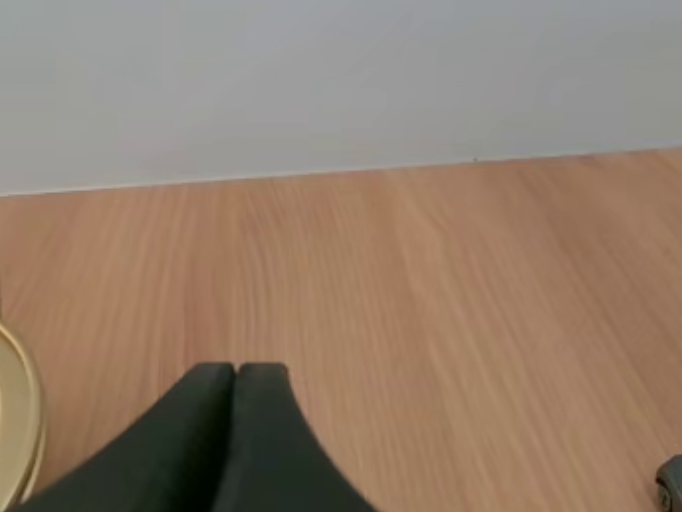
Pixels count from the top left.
**From this vantage point, how far off is point (401, 253)? Answer in a sentence.**
From the viewpoint of this photo, point (401, 253) is 16.4 inches away.

**Need depth of point (133, 167) from the camera. Answer in a sentence.**
From the lens, point (133, 167) is about 19.6 inches away.

**does point (18, 318) sit closer to the lens than point (548, 495) does
(yes/no)**
no

**Which is the more faraway one, point (417, 431) or point (244, 233)? Answer in a sentence.**
Of point (417, 431) and point (244, 233), the one farther from the camera is point (244, 233).

